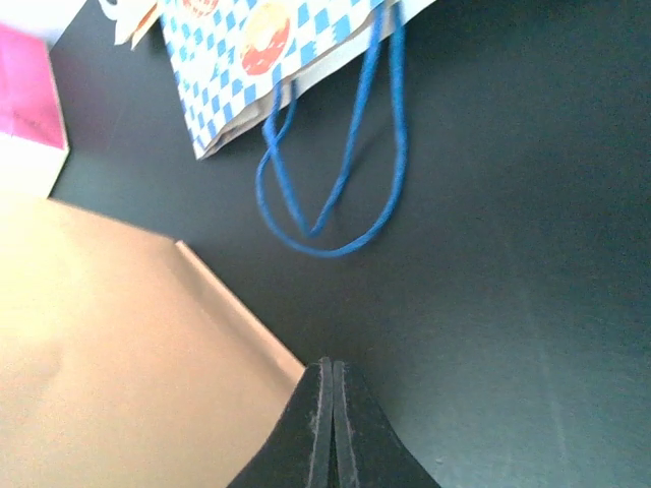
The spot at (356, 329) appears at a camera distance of 7.9 inches.
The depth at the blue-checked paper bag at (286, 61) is 8.5 inches.
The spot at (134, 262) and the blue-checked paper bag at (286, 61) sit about 5.5 inches from each other.
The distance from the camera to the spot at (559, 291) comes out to 5.8 inches.
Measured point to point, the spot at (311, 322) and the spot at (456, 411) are 3.4 inches apart.
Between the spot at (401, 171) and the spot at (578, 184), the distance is 2.9 inches.
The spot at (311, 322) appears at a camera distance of 8.6 inches.
